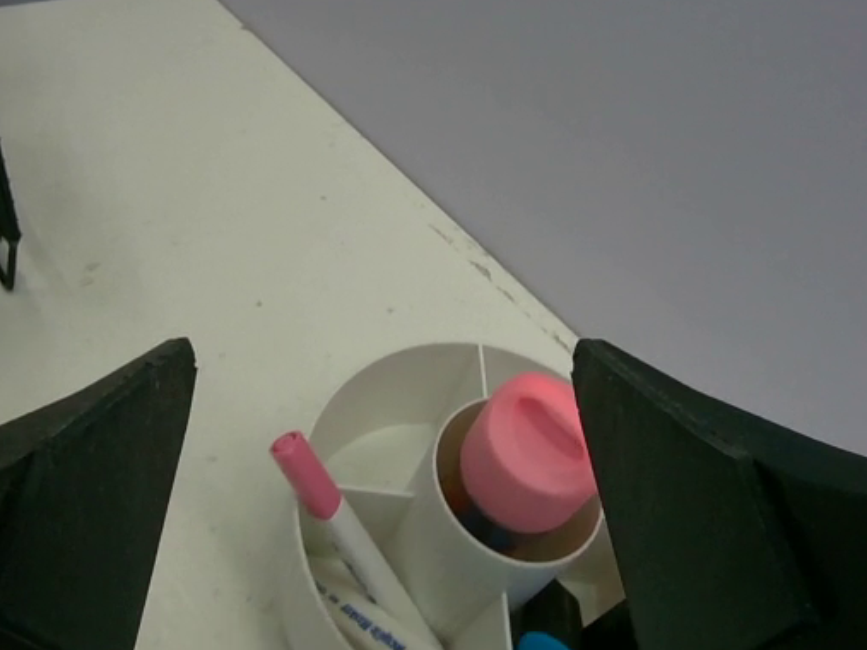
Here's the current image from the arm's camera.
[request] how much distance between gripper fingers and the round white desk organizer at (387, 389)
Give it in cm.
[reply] 14.5 centimetres
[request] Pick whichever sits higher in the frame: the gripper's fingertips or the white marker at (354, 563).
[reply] the gripper's fingertips
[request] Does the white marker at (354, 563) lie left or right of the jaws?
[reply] left
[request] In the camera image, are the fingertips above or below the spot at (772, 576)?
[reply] above
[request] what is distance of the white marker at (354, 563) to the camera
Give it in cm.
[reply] 23.2 centimetres
